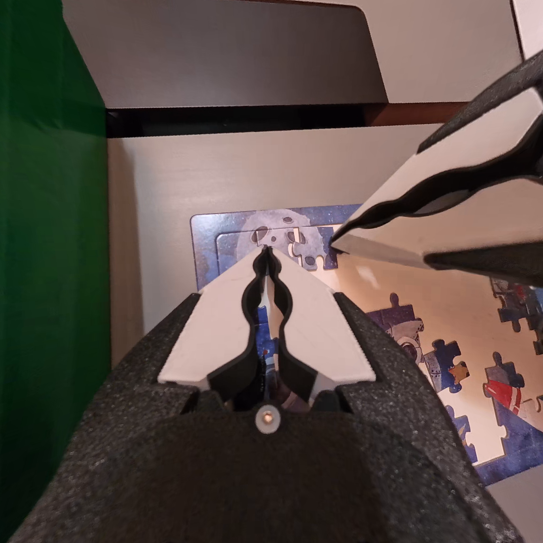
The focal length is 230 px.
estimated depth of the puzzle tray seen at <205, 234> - 15cm
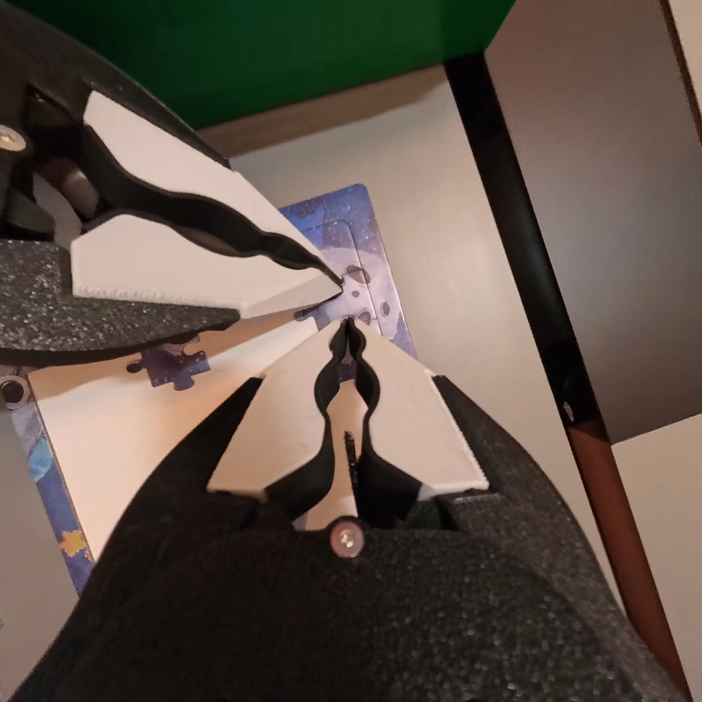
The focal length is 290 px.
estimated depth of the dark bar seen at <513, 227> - 16cm
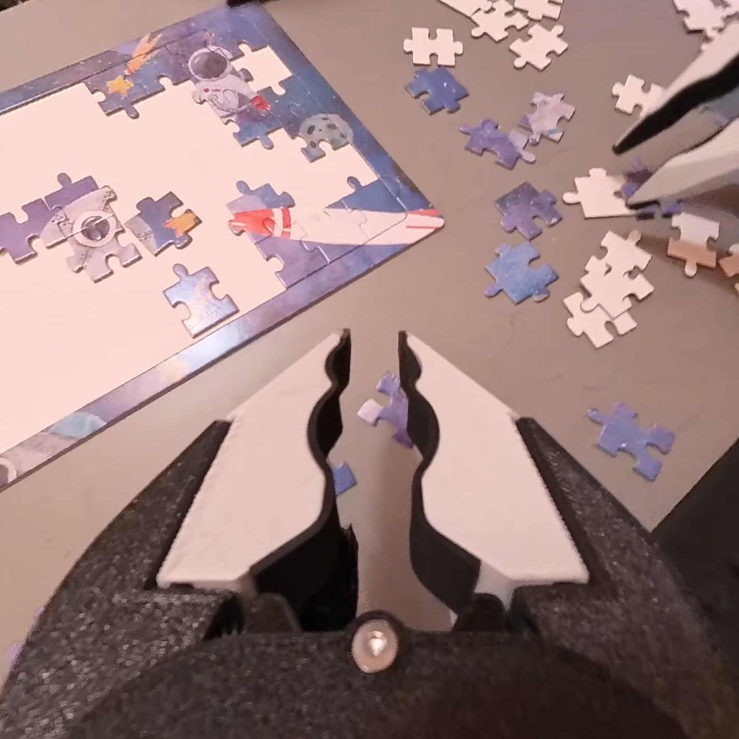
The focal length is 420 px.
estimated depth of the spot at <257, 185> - 24cm
